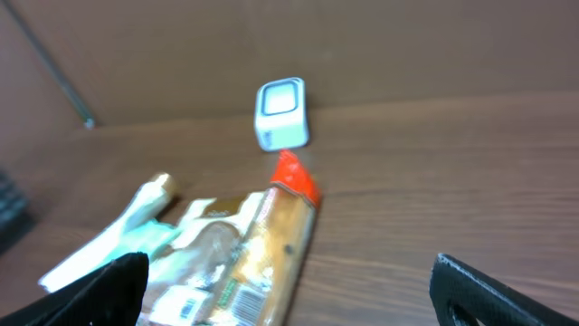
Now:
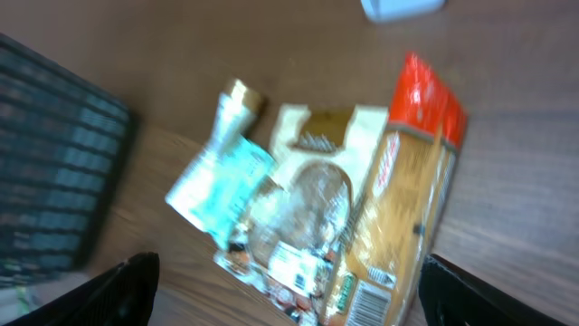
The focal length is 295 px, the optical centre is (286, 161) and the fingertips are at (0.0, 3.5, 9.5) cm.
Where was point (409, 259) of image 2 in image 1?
[280, 270]
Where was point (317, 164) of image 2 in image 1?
[216, 223]
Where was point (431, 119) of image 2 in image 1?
[296, 183]
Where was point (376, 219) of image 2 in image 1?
[258, 239]
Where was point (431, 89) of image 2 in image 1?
[297, 166]
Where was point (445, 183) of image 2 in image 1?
[307, 225]
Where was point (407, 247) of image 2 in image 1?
[280, 261]
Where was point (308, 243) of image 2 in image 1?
[199, 280]
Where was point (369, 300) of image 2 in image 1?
[248, 298]
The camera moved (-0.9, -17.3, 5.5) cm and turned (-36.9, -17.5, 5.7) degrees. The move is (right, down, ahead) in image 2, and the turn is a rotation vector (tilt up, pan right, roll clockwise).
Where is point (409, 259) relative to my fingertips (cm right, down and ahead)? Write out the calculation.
In image 1: (280, 270)
Lens distortion: small
Without the rotation = (280, 270) rotated by (36.9, 17.5, -5.7) degrees = (376, 67)
Parallax in y = 67 − 259 = -192 px
Pixels from centre = 67 − 161 = -94 px
Depth = (focal length × move down − pixels from centre × move ahead) ÷ parallax = (295 × (-17.3) − (-94) × 5.5) ÷ (-192) = (-5103.5 − (-517)) ÷ (-192) = -4586.5 ÷ (-192) = 23.9 cm
Right of the camera = (x − centre x) × depth ÷ focal length = (409 − 286) × 23.9 ÷ 295 = 10.0 cm
Down from the camera = (y − centre y) × depth ÷ focal length = (259 − 161) × 23.9 ÷ 295 = 7.9 cm
From the fingertips = (right, down, depth) − fingertips = (10.0, 7.9, 23.9) − (0.0, 3.5, 9.5) = (10.0, 4.4, 14.4) cm
Between the fingers? no
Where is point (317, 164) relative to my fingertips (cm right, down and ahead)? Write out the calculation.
In image 1: (216, 223)
Lens distortion: small
Without the rotation = (216, 223) rotated by (36.9, 17.5, -5.7) degrees = (305, 25)
Parallax in y = 25 − 164 = -139 px
Pixels from centre = 25 − 161 = -136 px
Depth = (focal length × move down − pixels from centre × move ahead) ÷ parallax = (295 × (-17.3) − (-136) × 5.5) ÷ (-139) = (-5103.5 − (-748)) ÷ (-139) = -4355.5 ÷ (-139) = 31.3 cm
Right of the camera = (x − centre x) × depth ÷ focal length = (317 − 286) × 31.3 ÷ 295 = 3.3 cm
Down from the camera = (y − centre y) × depth ÷ focal length = (164 − 161) × 31.3 ÷ 295 = 0.3 cm
From the fingertips = (right, down, depth) − fingertips = (3.3, 0.3, 31.3) − (0.0, 3.5, 9.5) = (3.3, -3.2, 21.8) cm
Between the fingers? no
